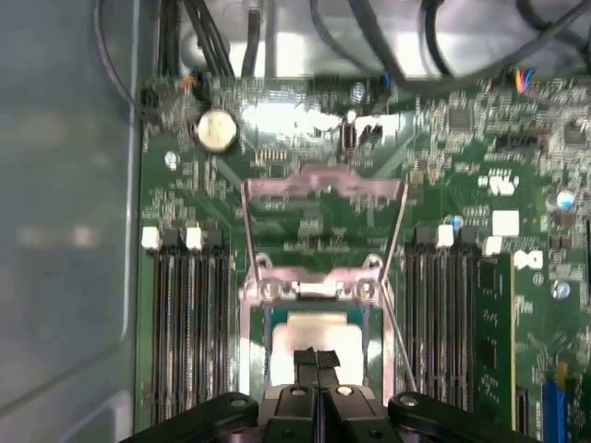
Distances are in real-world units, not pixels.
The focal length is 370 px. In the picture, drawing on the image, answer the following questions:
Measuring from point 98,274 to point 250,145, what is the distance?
93mm

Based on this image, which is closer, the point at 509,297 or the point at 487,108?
the point at 509,297

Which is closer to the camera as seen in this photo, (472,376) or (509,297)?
(509,297)

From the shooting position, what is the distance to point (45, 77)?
0.12 metres

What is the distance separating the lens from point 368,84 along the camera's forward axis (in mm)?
187

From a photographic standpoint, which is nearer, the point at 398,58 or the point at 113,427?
the point at 113,427

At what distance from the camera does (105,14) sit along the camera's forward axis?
0.16 metres

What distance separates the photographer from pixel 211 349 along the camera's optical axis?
0.18 metres

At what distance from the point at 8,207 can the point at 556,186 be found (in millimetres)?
231

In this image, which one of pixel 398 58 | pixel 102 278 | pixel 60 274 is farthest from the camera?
pixel 398 58

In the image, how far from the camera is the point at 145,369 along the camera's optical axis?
18.2 cm

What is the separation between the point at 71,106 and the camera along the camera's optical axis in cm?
13.5

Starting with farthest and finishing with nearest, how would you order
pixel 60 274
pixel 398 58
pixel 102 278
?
1. pixel 398 58
2. pixel 102 278
3. pixel 60 274

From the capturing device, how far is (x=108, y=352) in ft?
0.54

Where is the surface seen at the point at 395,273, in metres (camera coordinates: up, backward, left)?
(-0.024, -0.183, -0.050)

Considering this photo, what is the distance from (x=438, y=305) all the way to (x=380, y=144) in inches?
3.38

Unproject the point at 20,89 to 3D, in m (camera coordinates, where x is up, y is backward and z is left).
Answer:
(0.042, -0.110, 0.084)

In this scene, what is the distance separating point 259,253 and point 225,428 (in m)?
0.10

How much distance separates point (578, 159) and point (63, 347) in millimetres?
248

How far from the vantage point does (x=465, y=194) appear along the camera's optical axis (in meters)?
0.18

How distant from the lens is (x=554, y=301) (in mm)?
181

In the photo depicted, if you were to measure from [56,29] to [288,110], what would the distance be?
0.10m

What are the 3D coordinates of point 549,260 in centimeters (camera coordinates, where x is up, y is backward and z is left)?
(-1.8, -18.2, -12.8)
